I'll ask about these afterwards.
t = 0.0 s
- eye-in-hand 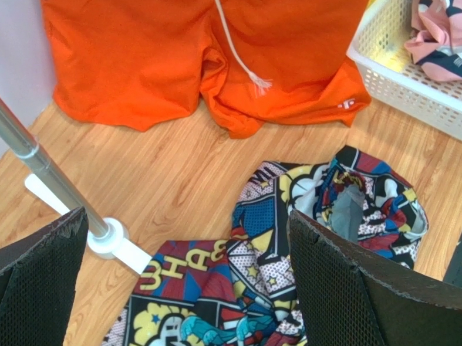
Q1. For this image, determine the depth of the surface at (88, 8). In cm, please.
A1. Roughly 57.2 centimeters

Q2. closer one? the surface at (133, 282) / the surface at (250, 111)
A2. The surface at (133, 282)

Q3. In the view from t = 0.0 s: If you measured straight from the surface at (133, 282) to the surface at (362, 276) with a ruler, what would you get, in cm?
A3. Roughly 49.7 centimeters

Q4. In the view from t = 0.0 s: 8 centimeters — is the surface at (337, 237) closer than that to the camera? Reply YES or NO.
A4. NO

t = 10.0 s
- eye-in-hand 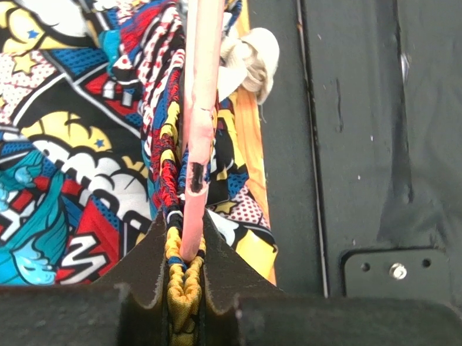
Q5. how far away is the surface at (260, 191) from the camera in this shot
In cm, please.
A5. Roughly 29.1 centimeters

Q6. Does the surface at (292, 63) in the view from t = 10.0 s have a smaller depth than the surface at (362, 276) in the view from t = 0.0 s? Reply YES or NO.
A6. NO

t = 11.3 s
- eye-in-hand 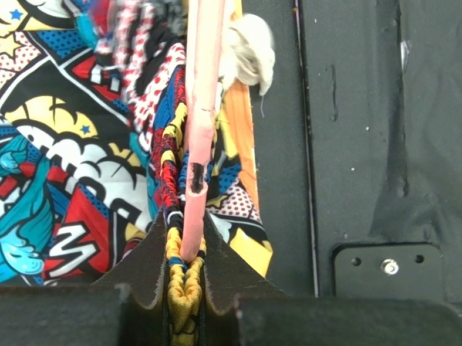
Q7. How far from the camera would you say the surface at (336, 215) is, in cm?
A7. Roughly 28.0 centimeters

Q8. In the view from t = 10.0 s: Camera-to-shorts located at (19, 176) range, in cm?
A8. Roughly 26.5 centimeters

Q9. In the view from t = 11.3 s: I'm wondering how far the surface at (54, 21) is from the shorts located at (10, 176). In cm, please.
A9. Roughly 11.4 centimeters

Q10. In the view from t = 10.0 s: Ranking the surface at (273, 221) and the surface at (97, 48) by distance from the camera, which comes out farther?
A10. The surface at (273, 221)

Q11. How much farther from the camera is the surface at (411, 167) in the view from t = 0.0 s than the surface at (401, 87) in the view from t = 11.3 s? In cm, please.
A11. 31.8 centimeters

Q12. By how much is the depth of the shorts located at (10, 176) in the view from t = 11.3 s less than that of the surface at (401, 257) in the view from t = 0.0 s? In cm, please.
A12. 24.1 centimeters

